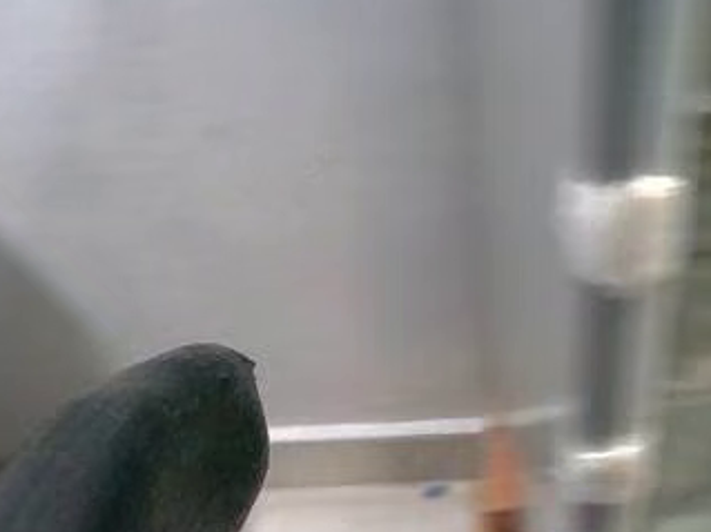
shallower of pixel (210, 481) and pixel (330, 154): Pixel (210, 481).
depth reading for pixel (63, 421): 84 mm.
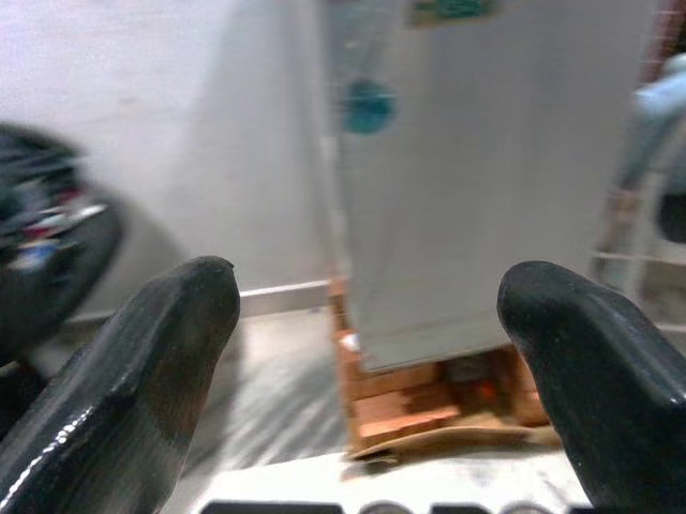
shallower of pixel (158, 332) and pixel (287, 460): Pixel (158, 332).
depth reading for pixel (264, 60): 944 mm.
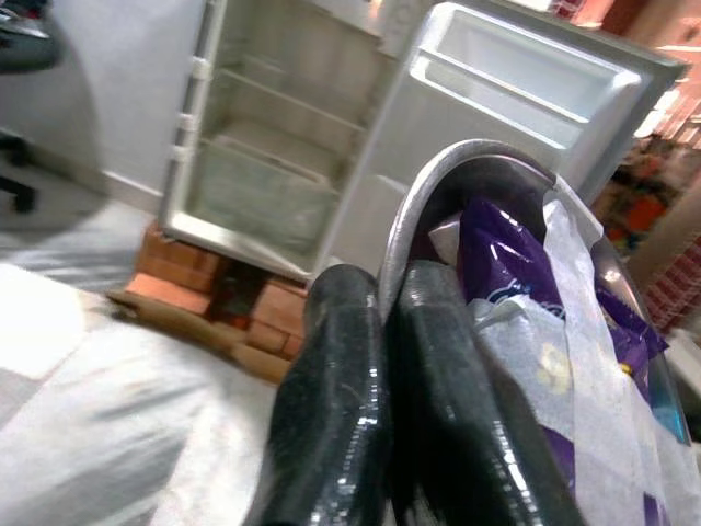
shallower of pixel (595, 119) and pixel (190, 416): Pixel (595, 119).
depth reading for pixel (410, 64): 785 mm.
